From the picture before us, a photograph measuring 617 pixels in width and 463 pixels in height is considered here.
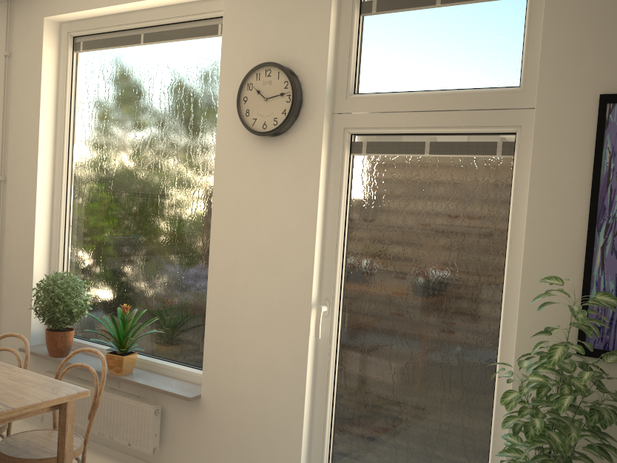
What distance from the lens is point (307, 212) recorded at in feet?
10.6

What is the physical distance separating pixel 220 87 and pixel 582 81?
71.2 inches

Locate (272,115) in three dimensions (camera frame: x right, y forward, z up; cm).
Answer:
(-18, 327, 57)

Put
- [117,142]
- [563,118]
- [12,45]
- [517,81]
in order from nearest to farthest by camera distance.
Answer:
[563,118], [517,81], [117,142], [12,45]

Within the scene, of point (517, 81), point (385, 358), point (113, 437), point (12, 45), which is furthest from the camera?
point (12, 45)

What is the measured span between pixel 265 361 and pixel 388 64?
160 centimetres

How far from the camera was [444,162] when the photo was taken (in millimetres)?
3000

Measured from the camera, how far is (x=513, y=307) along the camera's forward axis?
2.80 m

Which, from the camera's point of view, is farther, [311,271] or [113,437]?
[113,437]

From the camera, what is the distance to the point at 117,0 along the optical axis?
3.96 m

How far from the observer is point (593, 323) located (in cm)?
255

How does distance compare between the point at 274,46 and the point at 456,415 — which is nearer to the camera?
the point at 456,415

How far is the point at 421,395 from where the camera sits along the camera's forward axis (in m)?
3.06

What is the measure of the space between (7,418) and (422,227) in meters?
1.96

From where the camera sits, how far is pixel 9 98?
14.9 feet

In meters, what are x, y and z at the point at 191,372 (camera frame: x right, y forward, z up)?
(-0.69, 3.84, -0.83)

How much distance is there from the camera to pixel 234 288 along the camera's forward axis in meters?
3.48

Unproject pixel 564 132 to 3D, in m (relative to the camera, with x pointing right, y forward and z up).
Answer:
(1.00, 2.62, 0.39)

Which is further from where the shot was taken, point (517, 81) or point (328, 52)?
point (328, 52)

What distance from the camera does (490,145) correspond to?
9.49 ft

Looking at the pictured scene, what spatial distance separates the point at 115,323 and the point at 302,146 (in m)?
1.57

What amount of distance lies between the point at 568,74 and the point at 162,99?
2.37 metres

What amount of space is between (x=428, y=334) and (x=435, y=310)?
0.12 meters
